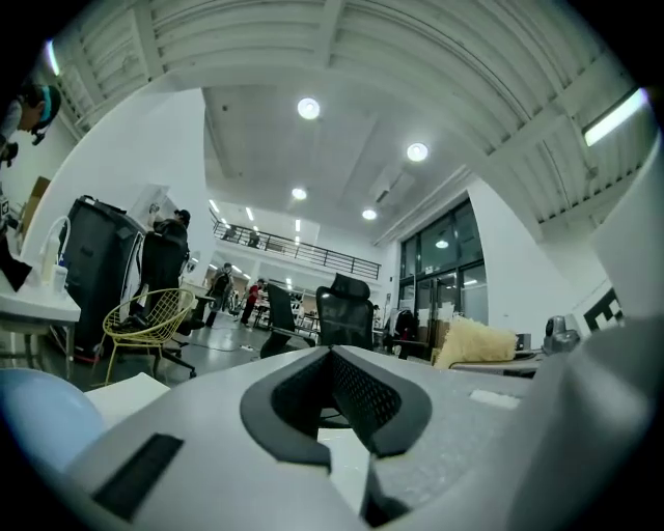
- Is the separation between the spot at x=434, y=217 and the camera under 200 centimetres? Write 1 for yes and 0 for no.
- 0
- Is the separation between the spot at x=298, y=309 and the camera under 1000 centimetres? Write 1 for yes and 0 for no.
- 1
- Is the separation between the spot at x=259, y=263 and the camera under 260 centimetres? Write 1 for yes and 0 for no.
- 0
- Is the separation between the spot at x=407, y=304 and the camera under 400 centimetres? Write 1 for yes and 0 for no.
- 0
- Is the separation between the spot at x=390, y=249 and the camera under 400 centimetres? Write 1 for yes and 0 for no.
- 0
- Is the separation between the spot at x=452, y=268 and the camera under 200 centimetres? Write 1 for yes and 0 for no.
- 0
